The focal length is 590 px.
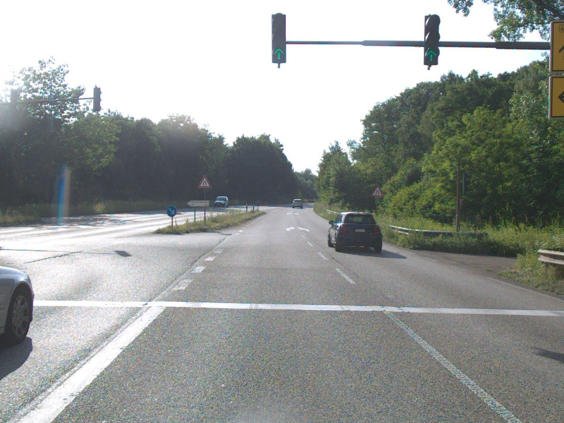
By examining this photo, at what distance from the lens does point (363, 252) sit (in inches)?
849

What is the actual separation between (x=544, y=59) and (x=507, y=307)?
7362mm

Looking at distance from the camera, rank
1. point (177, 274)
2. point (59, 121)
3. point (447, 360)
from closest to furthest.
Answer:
point (447, 360), point (177, 274), point (59, 121)

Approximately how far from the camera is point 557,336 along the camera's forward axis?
7551 millimetres

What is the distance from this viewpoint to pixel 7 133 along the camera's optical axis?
53568 millimetres

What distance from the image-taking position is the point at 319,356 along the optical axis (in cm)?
633

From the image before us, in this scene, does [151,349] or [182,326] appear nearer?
[151,349]

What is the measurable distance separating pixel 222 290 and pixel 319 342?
447 centimetres

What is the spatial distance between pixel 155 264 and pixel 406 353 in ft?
33.8

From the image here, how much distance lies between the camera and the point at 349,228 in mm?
21124

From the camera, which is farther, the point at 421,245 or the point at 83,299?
the point at 421,245

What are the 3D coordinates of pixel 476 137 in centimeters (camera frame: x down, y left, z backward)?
(-467, -1284, -3917)

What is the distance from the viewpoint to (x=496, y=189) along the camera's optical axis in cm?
3668

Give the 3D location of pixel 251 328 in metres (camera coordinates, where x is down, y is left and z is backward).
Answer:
(1.43, 0.39, -7.59)

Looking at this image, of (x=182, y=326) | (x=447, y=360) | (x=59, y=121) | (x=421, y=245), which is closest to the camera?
(x=447, y=360)

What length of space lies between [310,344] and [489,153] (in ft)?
116

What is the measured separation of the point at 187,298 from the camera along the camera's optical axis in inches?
391

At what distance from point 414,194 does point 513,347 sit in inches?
2025

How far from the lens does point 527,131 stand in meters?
40.9

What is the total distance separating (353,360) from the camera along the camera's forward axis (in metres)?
6.10

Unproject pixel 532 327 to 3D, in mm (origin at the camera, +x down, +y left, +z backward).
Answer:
(1512, -3407, -8090)

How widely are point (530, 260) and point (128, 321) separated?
1156 centimetres
